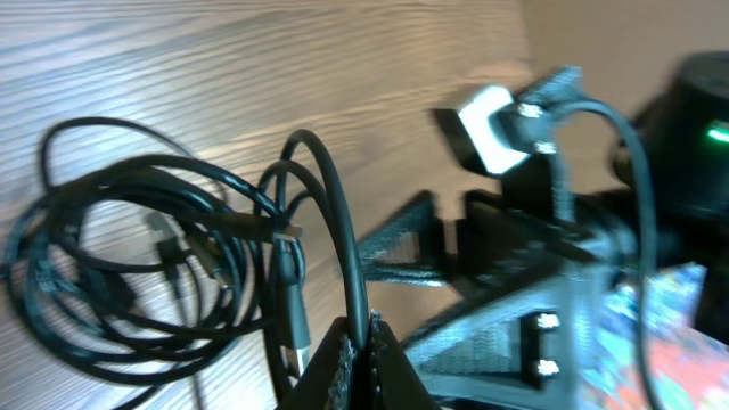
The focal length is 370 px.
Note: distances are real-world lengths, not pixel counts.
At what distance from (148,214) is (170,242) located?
3.0 centimetres

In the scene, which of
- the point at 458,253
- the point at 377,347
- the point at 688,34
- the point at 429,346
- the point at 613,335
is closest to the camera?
the point at 377,347

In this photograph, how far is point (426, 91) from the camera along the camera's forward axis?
0.57 m

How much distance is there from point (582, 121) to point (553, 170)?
2.426ft

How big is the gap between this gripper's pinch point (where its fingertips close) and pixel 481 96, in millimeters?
124

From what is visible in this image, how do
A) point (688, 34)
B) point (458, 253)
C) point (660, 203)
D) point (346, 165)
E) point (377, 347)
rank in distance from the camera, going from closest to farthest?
point (377, 347)
point (660, 203)
point (458, 253)
point (346, 165)
point (688, 34)

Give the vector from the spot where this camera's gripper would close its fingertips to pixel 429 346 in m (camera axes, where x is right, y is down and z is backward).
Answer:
(0.025, 0.018, -0.041)

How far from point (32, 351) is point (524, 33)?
0.92 m

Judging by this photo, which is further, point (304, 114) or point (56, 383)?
point (304, 114)

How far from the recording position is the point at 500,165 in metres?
0.18

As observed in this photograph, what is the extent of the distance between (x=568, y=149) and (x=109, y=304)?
874 mm

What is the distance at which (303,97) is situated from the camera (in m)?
0.43

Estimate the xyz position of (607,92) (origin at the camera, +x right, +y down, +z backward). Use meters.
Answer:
(0.485, -0.227, -0.735)

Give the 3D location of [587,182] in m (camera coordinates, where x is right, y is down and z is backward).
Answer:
(0.497, -0.052, -0.826)

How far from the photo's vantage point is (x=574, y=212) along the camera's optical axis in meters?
0.20

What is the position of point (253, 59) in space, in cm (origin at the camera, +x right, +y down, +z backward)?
(-11.9, -15.5, -39.1)

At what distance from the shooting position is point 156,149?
33.1cm

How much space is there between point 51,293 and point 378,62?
43.4 centimetres

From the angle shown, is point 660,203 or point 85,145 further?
point 85,145

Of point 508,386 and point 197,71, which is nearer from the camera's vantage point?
point 508,386

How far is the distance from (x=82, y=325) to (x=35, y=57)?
20.7cm

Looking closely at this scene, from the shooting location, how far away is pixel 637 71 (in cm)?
69.0

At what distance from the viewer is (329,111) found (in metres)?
0.46

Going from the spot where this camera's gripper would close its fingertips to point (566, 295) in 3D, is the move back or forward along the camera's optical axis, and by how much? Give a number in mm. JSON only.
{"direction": "forward", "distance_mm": 36}

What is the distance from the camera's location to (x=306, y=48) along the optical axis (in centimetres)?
43.5

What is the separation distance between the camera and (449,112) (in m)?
0.18

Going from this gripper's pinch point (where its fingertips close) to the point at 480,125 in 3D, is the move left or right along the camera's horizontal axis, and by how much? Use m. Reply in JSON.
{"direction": "right", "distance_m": 0.054}
